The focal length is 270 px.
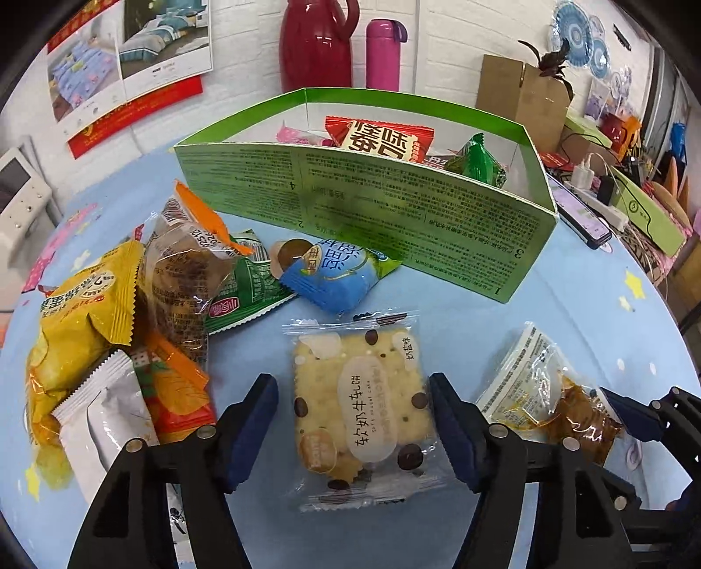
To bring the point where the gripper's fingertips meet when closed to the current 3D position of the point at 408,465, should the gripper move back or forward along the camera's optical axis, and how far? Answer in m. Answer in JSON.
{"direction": "back", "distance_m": 0.036}

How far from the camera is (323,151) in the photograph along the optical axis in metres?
0.12

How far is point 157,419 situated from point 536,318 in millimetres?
224

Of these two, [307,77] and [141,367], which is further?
[307,77]

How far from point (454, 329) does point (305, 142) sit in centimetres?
16.5

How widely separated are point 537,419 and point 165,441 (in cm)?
18.2

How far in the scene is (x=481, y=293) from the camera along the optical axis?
0.498 feet

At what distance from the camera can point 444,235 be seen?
0.13m

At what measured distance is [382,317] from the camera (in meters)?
0.14

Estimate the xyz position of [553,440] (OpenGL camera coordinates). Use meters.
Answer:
(0.102, -0.067, -0.095)

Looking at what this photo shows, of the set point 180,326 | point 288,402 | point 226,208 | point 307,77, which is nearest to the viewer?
point 180,326

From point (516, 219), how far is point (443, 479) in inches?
4.83

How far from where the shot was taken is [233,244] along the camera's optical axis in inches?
3.81

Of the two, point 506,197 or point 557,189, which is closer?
point 506,197

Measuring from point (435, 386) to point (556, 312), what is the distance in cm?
11.5

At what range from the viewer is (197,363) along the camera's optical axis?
0.11 m

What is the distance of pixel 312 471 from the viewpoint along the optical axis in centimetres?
9.4

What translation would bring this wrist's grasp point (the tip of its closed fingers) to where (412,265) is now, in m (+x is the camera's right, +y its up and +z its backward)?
(0.038, 0.061, -0.032)

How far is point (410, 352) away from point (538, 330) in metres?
0.08

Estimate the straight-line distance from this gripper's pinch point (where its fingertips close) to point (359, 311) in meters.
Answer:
0.04

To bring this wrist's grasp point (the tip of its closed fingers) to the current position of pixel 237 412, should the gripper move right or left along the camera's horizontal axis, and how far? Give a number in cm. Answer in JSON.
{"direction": "left", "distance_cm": 4.0}

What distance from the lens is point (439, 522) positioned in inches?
3.31

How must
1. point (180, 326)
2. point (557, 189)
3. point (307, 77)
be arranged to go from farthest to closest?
point (307, 77) → point (557, 189) → point (180, 326)

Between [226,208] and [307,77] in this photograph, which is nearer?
[226,208]

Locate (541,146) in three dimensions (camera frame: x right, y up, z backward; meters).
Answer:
(0.545, 0.463, -0.527)

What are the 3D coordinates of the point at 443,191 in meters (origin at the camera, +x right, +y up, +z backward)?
(0.043, 0.055, -0.114)

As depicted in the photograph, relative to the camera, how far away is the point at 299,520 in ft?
0.28
